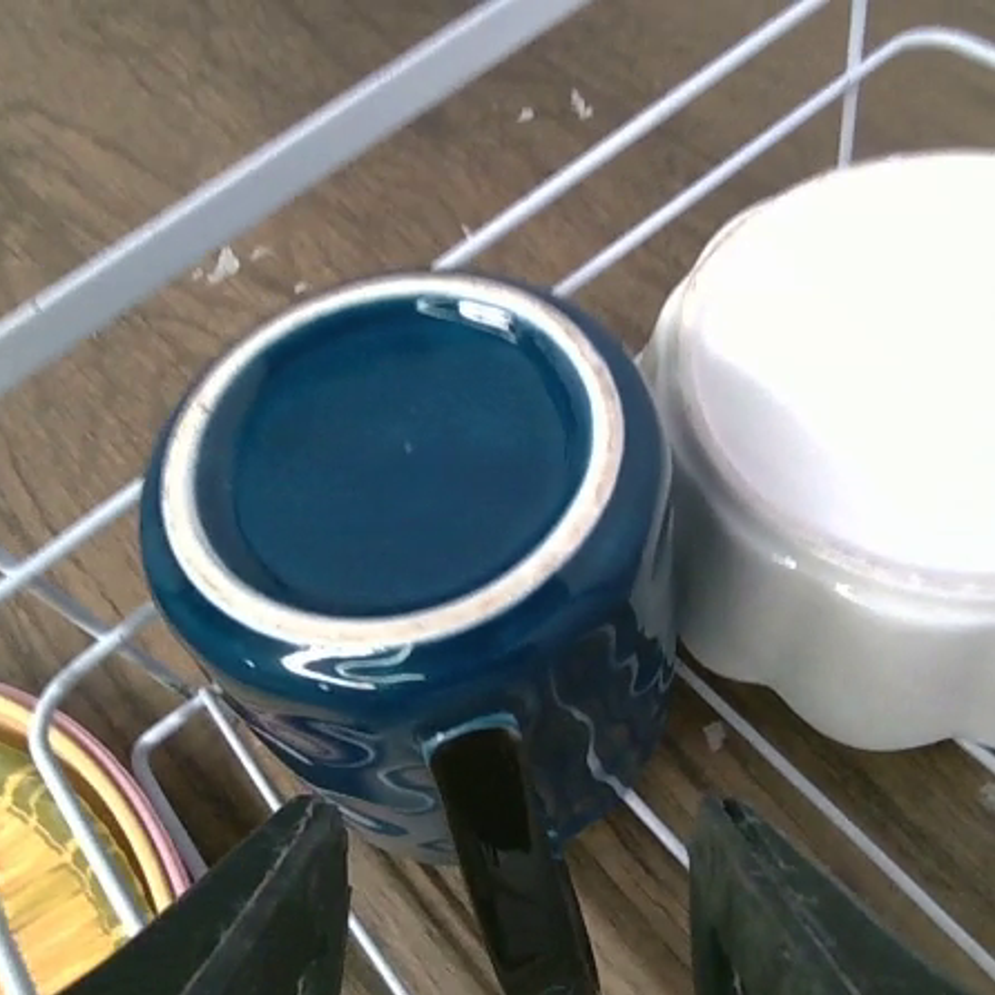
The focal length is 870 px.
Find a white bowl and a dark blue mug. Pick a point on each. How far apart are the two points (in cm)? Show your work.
White bowl: pixel (933, 369), depth ≈ 17.1 cm
Dark blue mug: pixel (407, 512), depth ≈ 12.7 cm
Gap across the image ≈ 10.4 cm
Depth gap = 17.1 − 12.7 = 4.4 cm
Straight-line distance = √(gap across the image² + depth gap²) = √(10.4² + 4.4²) = 11.3 cm
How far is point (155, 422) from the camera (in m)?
0.277
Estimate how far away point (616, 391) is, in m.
0.130
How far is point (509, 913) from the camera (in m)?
0.119
